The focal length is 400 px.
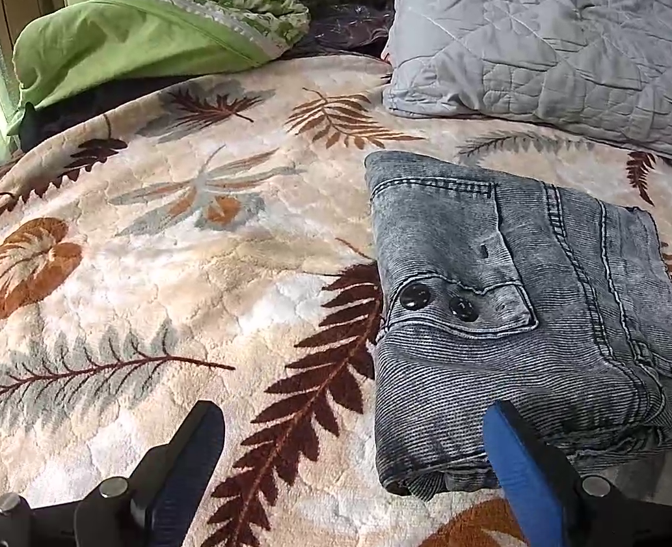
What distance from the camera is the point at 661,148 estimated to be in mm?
413

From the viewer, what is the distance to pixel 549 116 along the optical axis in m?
0.436

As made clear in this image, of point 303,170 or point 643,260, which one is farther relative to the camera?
point 303,170

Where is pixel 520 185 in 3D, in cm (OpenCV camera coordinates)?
(12.2, -6.0, 24.1)

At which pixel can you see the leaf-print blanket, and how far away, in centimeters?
(146, 269), 25.7 centimeters

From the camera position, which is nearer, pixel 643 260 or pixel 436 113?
pixel 643 260

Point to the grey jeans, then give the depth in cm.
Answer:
(535,322), 16.8 cm

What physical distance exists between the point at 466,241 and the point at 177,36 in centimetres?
44.3

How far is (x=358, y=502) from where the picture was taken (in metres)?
0.158

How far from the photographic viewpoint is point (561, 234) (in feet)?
0.713

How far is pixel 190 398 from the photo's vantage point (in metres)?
0.190

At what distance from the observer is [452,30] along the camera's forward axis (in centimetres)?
40.9

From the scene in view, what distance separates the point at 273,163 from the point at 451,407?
28.3 cm

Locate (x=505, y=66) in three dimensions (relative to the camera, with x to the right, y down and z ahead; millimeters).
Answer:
(200, -253, 403)

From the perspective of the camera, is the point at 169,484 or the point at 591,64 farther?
the point at 591,64

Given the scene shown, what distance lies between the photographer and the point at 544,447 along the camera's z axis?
8.2 cm

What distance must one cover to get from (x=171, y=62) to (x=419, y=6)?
32.6cm

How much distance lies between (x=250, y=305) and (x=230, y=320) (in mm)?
15

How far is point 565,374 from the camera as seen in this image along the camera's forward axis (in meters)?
0.143
